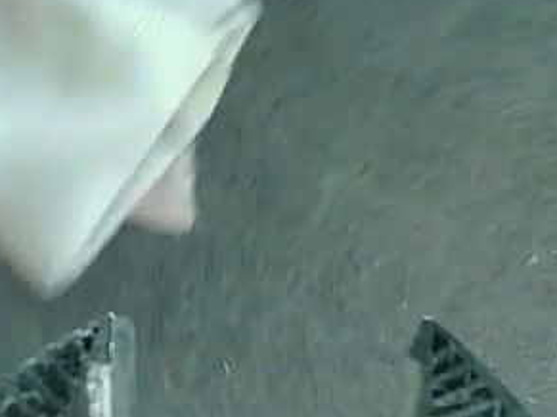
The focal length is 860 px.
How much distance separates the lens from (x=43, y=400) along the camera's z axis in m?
0.109

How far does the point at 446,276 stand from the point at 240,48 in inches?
2.75

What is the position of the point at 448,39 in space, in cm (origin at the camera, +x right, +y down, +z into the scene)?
(3.3, -3.3, 17.3)

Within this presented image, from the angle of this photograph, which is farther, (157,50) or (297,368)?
(297,368)

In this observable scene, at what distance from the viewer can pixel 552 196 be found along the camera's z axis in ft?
0.619

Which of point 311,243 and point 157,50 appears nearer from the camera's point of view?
point 157,50

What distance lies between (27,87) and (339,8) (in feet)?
0.201

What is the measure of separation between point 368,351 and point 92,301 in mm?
65

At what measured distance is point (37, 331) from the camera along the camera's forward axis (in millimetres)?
196

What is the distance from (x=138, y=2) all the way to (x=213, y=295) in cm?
7.2

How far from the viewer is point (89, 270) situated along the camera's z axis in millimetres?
190

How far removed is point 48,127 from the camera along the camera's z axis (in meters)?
0.154

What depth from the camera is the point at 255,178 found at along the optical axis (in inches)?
7.19

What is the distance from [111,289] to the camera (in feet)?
0.631

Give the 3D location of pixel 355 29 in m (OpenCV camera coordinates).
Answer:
(0.015, -0.035, 0.171)

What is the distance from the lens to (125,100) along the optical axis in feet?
0.501

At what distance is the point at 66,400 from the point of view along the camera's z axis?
0.110 metres

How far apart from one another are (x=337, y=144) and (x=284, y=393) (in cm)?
6.4

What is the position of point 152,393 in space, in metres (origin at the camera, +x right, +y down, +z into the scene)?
(-0.030, 0.044, 0.205)

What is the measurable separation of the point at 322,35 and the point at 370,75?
0.013 meters
